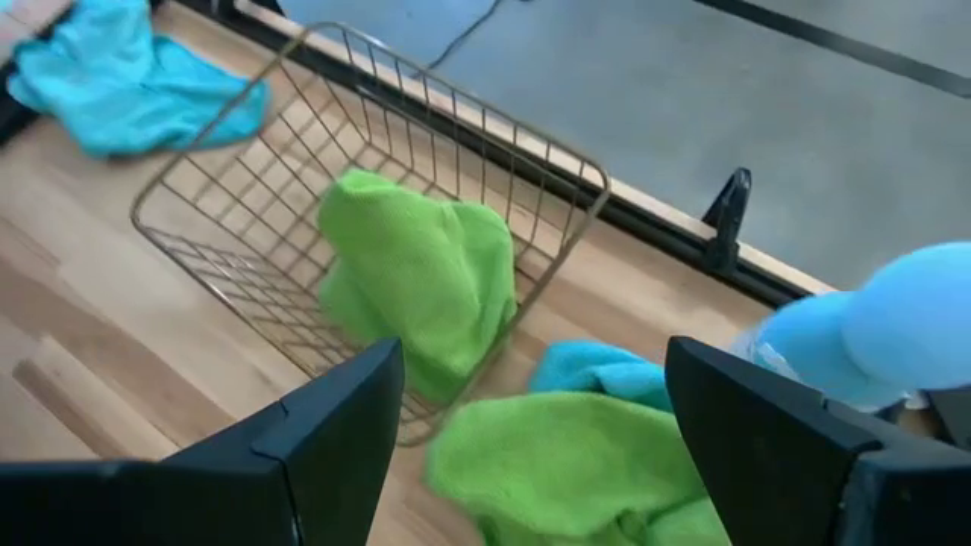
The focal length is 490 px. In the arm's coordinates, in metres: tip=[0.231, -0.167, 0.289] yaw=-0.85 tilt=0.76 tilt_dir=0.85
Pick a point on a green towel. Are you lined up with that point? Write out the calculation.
Green towel: at (419, 281)
Going straight down, the gripper lands at: (554, 439)
Error right in the picture ≈ -0.089 m
Error up in the picture ≈ 0.102 m
Picture right, in the arm's axes = (cos(yaw), sin(yaw)) = (cos(-0.85), sin(-0.85)) = (0.660, -0.751)
Picture up, in the arm's axes = (-sin(yaw), cos(yaw)) = (0.751, 0.660)
Move = error right × picture right + error up × picture up = -0.089 × (0.660, -0.751) + 0.102 × (0.751, 0.660) = (0.018, 0.134) m
Goal = tip + move = (0.231, -0.167) + (0.018, 0.134) = (0.249, -0.033) m
Distance to move = √(0.018² + 0.134²) = 0.135 m
Lined up (within 0.02 m)? 0.135 ≥ 0.02, so no
